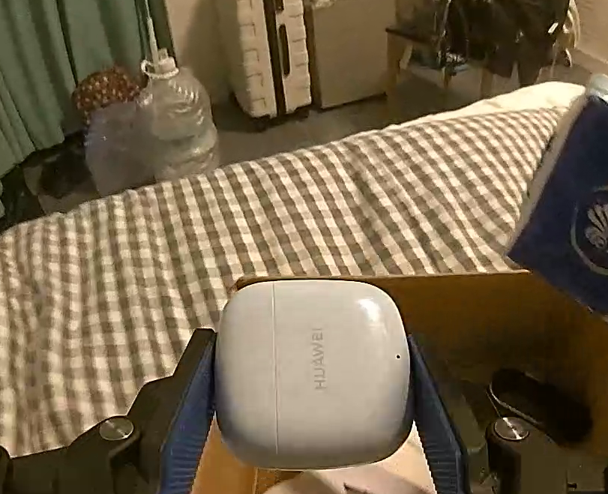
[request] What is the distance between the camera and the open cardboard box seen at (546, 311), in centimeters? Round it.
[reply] It's 24 centimeters away.
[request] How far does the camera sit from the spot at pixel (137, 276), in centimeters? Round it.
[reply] I'd estimate 36 centimeters.
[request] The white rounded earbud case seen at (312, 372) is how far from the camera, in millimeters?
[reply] Looks like 97 millimeters.
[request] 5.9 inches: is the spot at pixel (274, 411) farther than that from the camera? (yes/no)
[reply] No.
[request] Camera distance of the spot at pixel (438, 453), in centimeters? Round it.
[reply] About 8 centimeters.
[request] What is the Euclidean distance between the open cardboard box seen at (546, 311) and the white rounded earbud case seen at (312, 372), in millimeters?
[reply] Estimated: 196 millimeters.
